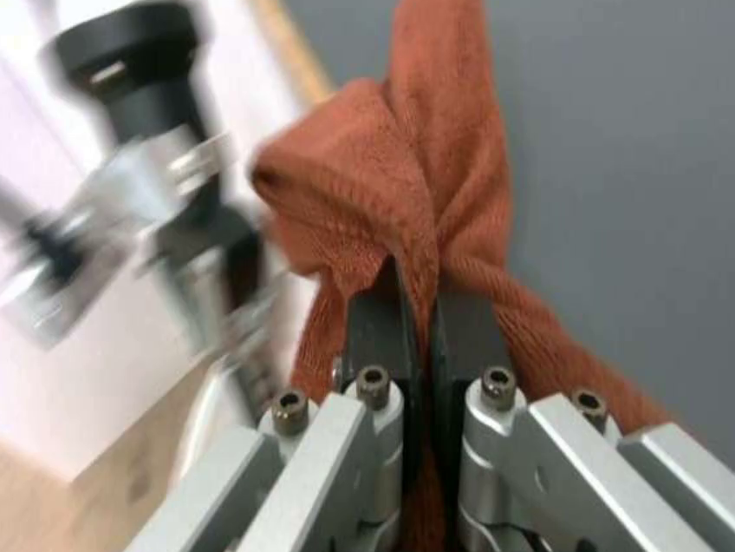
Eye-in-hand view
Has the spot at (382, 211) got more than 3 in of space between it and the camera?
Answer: yes
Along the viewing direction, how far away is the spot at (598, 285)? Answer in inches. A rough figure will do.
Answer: roughly 6 in
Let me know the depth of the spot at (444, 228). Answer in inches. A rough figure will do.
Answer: roughly 5 in
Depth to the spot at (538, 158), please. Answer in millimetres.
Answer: roughly 178 mm
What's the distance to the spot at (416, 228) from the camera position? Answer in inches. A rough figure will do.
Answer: roughly 5 in
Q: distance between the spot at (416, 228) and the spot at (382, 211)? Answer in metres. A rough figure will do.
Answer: roughly 0.01 m
